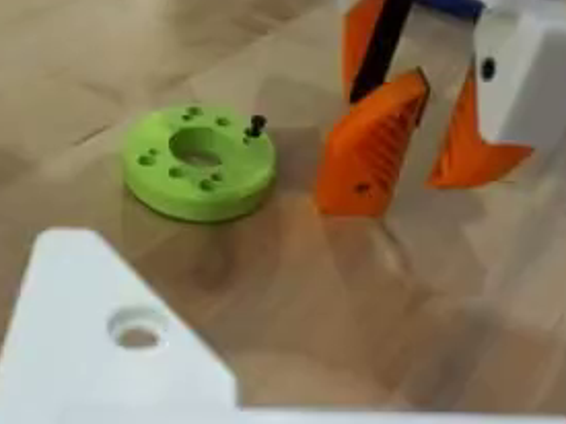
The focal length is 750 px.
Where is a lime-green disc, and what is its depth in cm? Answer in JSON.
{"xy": [200, 157], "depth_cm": 44.8}
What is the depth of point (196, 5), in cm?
61.3
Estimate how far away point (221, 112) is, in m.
0.46
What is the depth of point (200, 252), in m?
0.39
